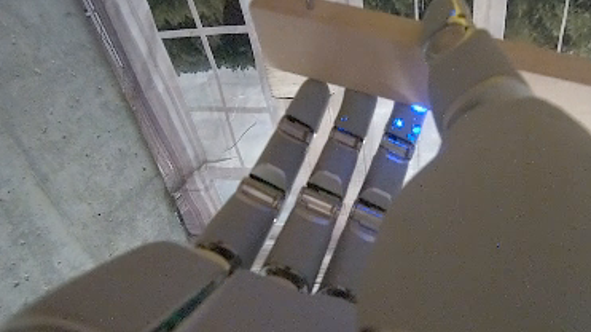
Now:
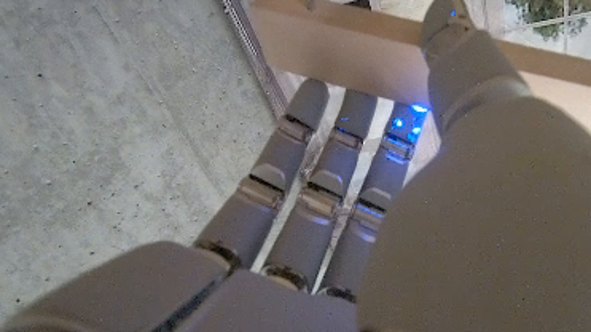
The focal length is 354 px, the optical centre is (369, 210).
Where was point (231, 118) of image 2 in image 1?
[85, 130]
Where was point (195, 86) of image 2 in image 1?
[37, 89]
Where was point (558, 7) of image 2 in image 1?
hidden
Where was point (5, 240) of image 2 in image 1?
out of view
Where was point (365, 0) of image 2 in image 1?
[245, 36]
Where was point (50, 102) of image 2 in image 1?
out of view
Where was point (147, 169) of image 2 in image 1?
out of view
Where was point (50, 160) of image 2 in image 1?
out of view
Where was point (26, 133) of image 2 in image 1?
out of view
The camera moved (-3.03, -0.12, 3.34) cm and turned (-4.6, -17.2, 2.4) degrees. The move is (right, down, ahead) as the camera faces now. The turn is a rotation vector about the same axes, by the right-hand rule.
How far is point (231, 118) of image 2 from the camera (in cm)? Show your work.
Match in image 1: (85, 130)
Lens distortion: small, but non-square pixels can throw off triangulation
Depth ≈ 73.5 cm
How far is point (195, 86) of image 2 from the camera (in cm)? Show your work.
Match in image 1: (37, 89)
Lens distortion: small, but non-square pixels can throw off triangulation
Depth ≈ 65.9 cm
